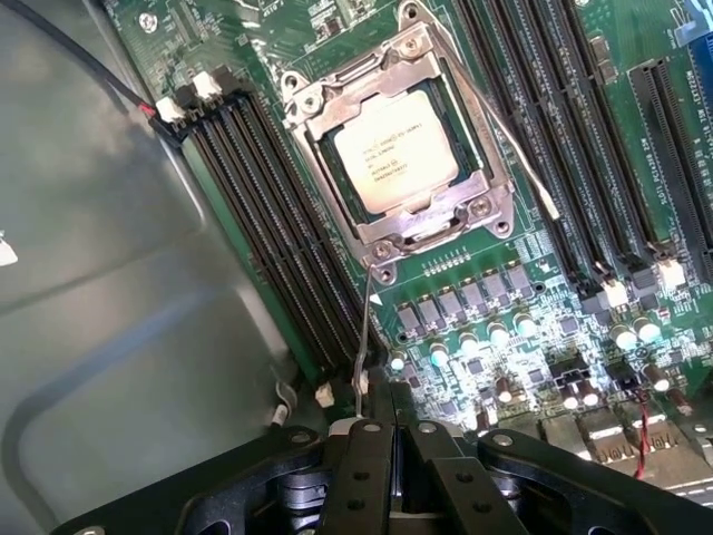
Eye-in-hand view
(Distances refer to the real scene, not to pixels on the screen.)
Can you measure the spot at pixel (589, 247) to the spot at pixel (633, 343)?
4.6 centimeters.

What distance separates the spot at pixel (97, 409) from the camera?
12.6 centimeters.

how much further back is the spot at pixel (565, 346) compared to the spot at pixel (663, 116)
4.3 centimeters.

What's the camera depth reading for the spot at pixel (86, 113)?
16.4 centimeters.

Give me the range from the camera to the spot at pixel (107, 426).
12.7 centimeters.

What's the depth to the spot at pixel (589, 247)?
18.0 centimeters.

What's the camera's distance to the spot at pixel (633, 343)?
18.4 centimeters.

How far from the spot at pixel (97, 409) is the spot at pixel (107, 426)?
0.6 centimeters.

